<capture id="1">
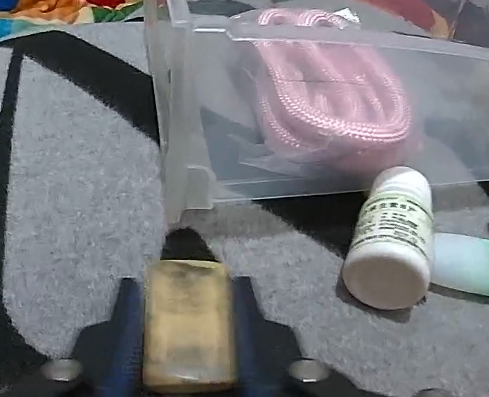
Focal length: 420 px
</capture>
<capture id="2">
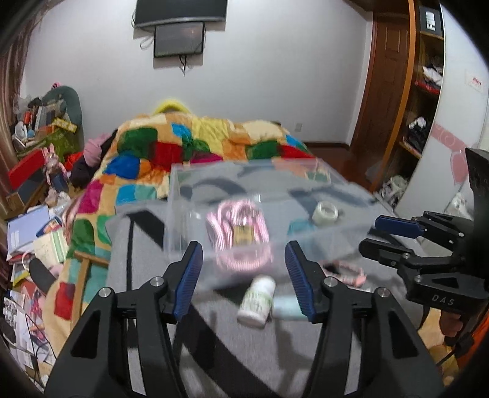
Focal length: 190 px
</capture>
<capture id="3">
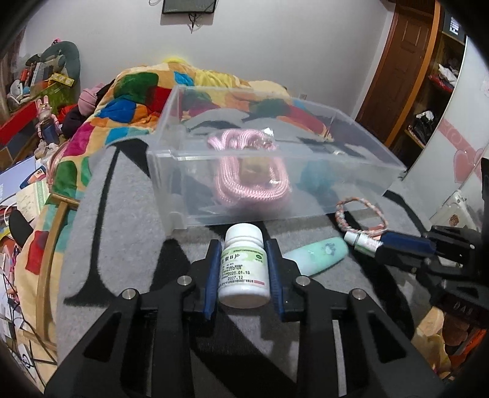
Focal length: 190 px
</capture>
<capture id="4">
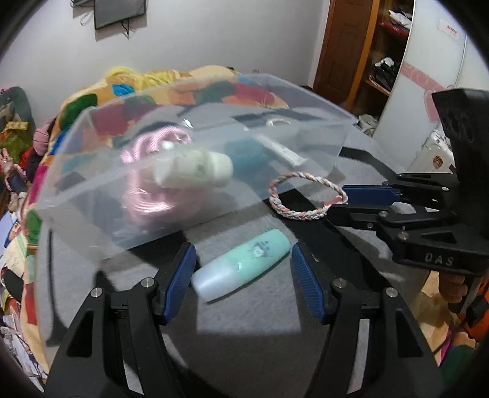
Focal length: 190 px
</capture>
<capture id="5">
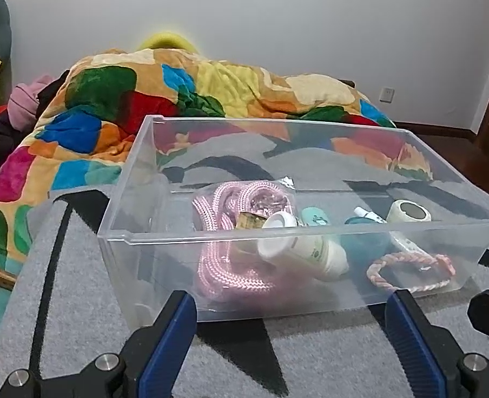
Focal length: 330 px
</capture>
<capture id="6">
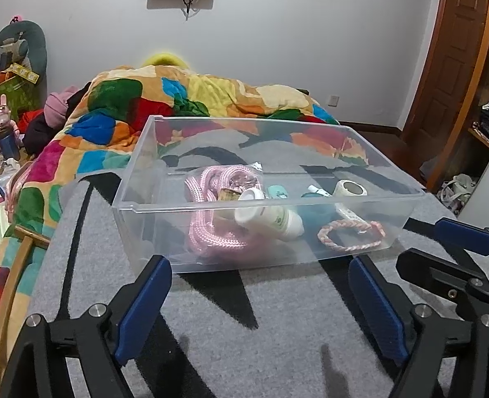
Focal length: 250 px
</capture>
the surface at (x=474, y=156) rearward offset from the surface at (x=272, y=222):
0.938m
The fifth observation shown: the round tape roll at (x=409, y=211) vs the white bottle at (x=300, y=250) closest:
the white bottle
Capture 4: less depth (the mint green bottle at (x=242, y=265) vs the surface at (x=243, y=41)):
the mint green bottle at (x=242, y=265)
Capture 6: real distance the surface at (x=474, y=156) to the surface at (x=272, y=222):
1.762m
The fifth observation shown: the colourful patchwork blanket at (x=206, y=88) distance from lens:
0.811m
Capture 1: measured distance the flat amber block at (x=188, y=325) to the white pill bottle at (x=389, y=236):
0.066m
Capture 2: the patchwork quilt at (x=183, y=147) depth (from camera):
0.692m
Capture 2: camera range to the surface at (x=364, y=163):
1.995m
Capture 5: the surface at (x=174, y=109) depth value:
0.721m
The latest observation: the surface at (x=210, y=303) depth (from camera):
0.179m
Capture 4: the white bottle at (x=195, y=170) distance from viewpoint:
0.105m
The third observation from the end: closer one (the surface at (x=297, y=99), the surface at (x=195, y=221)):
the surface at (x=195, y=221)
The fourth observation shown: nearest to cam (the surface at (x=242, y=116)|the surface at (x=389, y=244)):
the surface at (x=389, y=244)
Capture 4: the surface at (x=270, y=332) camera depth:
0.095m
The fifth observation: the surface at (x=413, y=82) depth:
1.856m
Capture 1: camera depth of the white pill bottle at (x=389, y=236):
0.125m
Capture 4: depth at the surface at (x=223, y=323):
0.099m
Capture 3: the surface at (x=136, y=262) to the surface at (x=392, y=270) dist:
0.241m
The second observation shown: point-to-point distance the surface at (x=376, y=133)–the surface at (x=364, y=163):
0.427m
